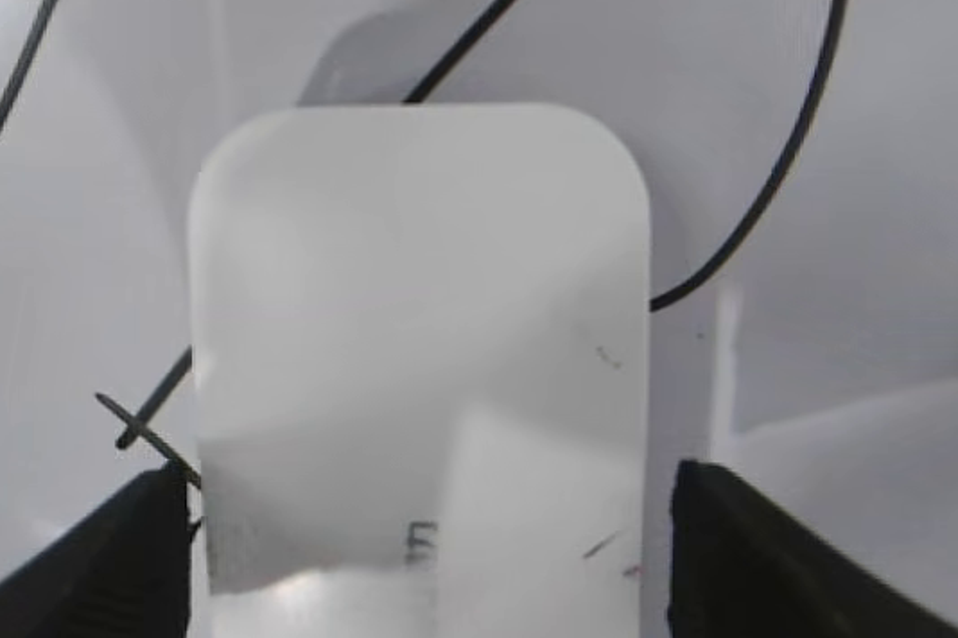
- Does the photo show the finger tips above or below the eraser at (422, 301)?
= Below.
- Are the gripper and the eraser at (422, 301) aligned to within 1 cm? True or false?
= False.
